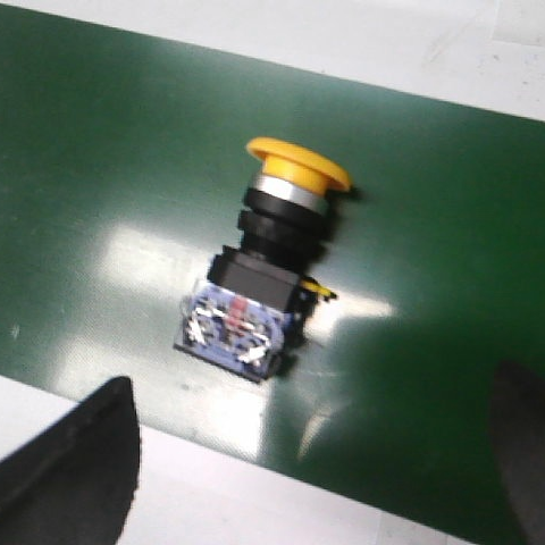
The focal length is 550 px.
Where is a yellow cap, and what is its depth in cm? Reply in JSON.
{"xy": [287, 161], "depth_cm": 17.7}
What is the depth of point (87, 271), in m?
0.208
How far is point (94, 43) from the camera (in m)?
0.219
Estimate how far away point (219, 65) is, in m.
0.212
